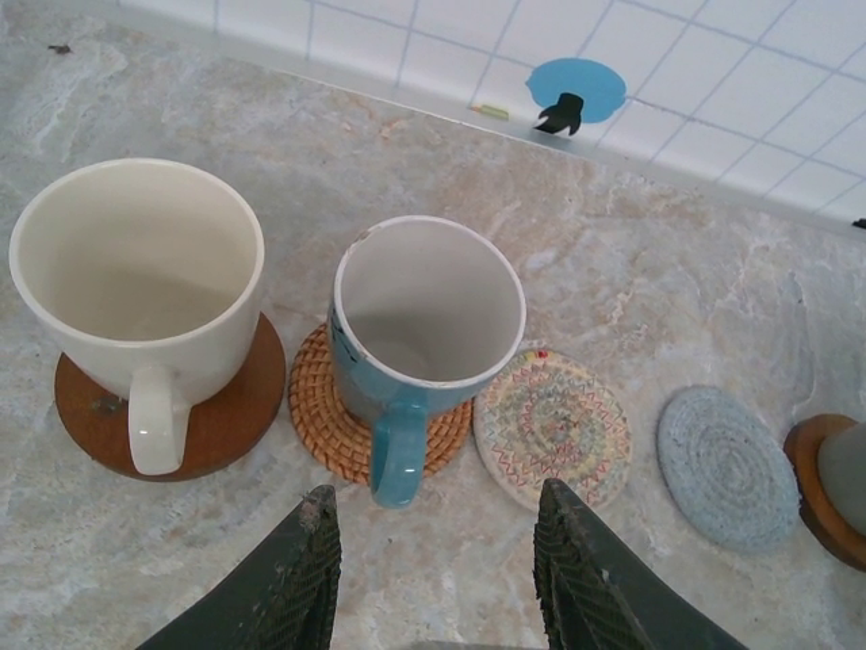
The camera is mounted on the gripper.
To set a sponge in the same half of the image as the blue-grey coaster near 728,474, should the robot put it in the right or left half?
Right.

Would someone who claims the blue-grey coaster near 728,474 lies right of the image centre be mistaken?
No.

